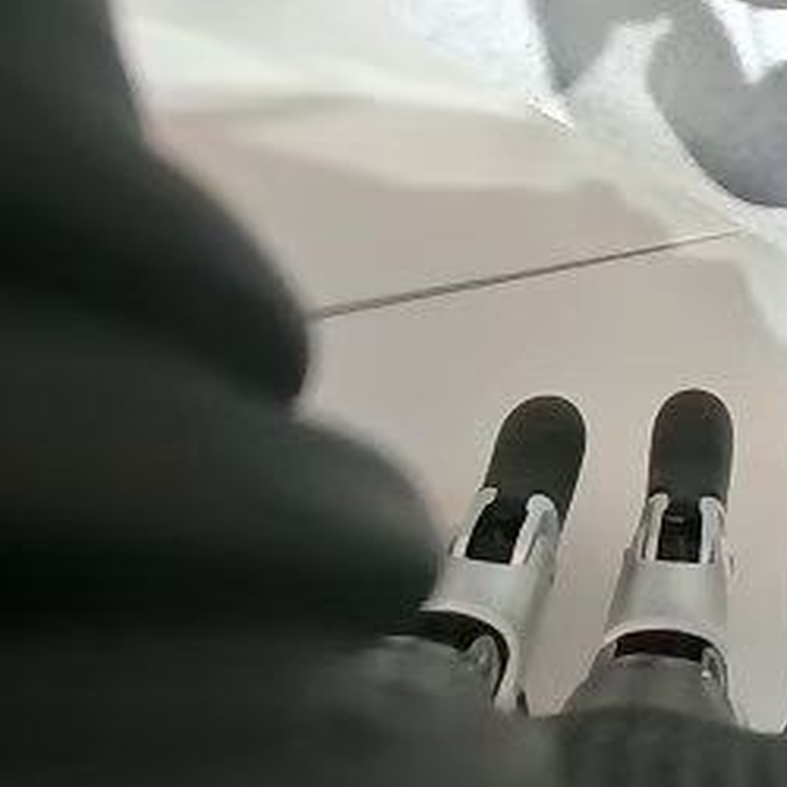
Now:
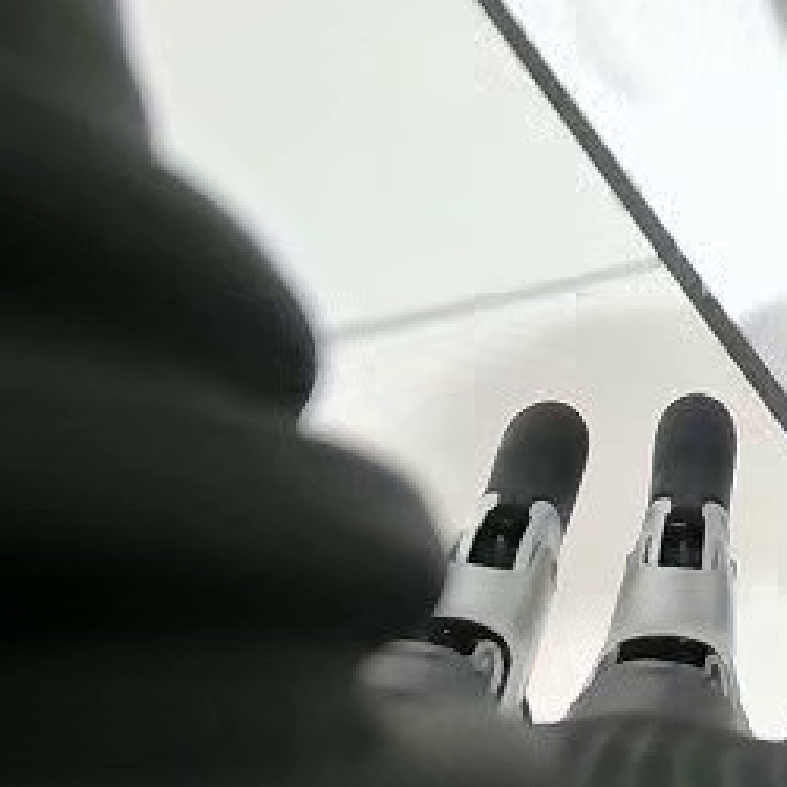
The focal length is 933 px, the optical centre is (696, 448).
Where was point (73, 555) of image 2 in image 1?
on the gripper
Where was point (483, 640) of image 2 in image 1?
on the gripper
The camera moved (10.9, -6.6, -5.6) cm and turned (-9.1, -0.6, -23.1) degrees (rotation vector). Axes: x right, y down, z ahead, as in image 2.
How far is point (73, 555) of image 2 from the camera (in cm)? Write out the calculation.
Same point in image 1: it moves with the camera, so can't triangulate
Depth by eye ≈ 5.2 cm
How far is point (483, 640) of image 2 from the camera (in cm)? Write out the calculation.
Same point in image 1: it moves with the camera, so can't triangulate
Depth by eye ≈ 8.9 cm
